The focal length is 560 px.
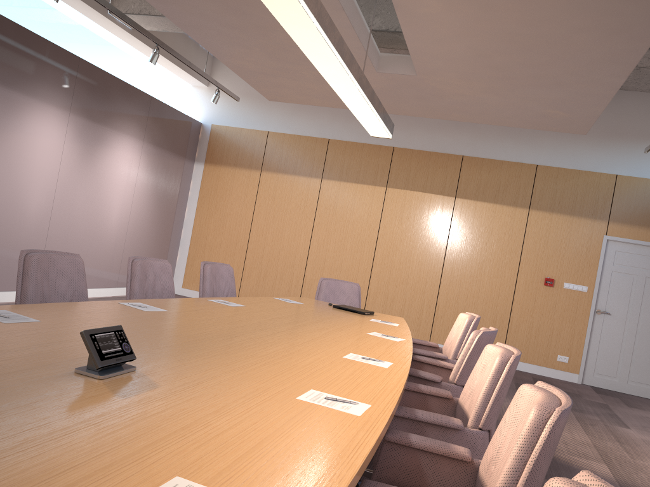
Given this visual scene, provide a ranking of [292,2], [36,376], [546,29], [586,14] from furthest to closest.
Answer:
[546,29] → [586,14] → [292,2] → [36,376]

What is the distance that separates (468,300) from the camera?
8.51 m

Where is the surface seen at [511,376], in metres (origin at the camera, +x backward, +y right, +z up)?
(-2.58, 0.85, -0.61)

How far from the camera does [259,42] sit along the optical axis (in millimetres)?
5391

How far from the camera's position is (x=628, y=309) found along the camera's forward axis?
7961mm

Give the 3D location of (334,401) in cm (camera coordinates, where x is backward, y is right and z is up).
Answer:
(-199, 3, -56)

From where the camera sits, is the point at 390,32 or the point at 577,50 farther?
the point at 390,32

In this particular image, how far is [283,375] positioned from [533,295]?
270 inches

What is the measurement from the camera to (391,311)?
8812 mm

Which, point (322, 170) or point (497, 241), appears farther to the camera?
point (322, 170)

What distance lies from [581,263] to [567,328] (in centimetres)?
95

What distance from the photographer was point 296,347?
9.39 ft

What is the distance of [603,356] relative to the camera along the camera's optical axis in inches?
316

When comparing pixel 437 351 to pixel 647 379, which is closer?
pixel 437 351

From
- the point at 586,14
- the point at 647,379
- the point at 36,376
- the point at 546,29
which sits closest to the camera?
the point at 36,376

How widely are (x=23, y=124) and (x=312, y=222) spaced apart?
4.44m

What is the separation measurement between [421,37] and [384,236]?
4.61 m

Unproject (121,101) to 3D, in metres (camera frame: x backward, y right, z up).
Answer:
(-7.78, -2.81, 1.97)

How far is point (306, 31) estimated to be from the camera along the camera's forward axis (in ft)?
9.86

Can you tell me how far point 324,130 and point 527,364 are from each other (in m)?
4.81

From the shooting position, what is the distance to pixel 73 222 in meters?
7.30

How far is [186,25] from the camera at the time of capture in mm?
5286

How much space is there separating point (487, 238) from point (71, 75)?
6090 millimetres
